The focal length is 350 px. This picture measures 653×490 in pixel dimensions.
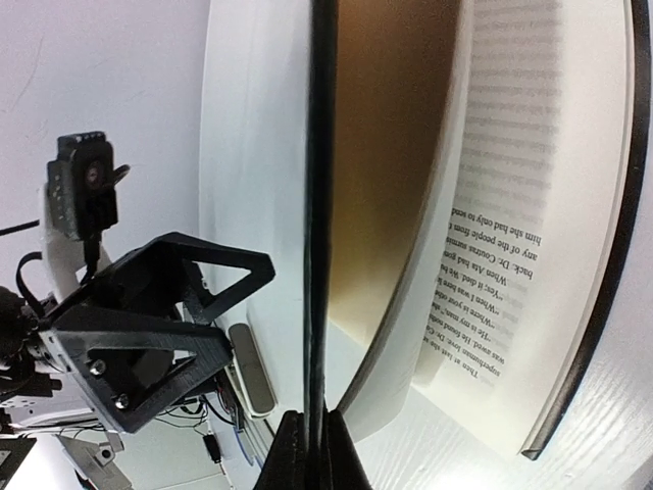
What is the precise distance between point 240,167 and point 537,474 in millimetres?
344

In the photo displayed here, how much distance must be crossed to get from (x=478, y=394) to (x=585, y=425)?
0.161 ft

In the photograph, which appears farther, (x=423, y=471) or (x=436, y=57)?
(x=423, y=471)

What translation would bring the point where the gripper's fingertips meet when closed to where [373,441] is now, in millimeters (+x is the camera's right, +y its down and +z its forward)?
(32, 72, 104)

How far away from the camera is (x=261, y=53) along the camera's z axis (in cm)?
27.3

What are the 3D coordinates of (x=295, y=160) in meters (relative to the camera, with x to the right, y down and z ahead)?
(-0.017, -0.059, 0.241)

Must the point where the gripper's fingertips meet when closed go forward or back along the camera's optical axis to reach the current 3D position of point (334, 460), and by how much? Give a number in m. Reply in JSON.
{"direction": "back", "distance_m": 0.028}

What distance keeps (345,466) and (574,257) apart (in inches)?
3.49

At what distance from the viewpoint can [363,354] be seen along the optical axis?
0.197m

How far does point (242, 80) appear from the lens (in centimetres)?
32.0

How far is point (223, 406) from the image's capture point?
1.702 feet

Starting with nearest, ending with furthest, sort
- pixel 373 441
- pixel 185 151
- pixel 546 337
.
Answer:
1. pixel 546 337
2. pixel 373 441
3. pixel 185 151

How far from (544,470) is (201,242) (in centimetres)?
21.4

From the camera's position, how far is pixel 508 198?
0.108m

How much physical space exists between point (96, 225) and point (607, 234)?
220mm

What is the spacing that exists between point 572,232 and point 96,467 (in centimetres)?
93.2

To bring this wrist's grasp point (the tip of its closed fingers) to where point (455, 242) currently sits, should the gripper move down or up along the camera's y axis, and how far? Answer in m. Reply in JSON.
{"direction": "up", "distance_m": 0.053}

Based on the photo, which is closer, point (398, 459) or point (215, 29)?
point (398, 459)

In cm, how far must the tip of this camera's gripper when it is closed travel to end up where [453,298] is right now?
7.3

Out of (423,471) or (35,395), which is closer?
(423,471)

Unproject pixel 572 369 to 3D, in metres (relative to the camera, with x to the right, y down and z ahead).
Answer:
(0.084, 0.041, 0.090)

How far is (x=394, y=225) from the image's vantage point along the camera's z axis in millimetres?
153

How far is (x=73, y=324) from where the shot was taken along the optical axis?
4.91 inches

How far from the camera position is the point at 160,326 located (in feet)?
0.432

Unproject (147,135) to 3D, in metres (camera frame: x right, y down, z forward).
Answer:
(-0.265, -0.170, 0.481)

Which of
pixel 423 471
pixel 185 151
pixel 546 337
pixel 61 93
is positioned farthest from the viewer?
pixel 185 151

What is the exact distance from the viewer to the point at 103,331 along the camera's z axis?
125mm
